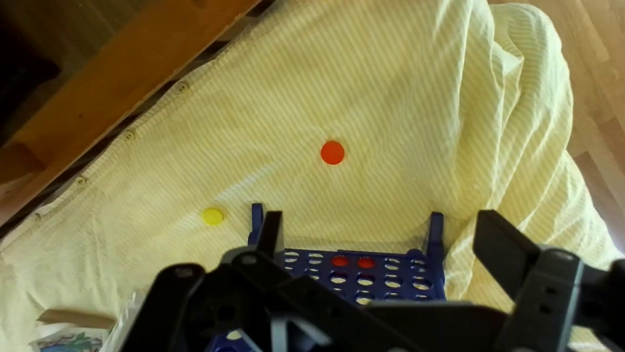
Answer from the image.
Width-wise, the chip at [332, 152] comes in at 3.2 centimeters.
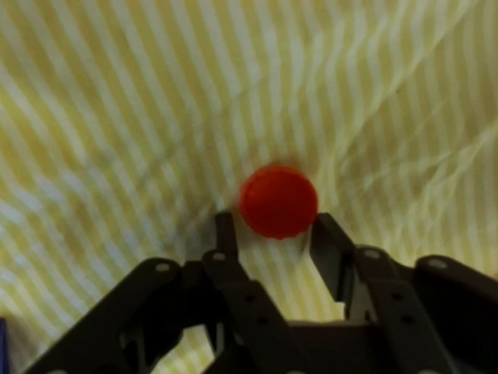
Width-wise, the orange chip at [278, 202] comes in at 3.5 centimeters.
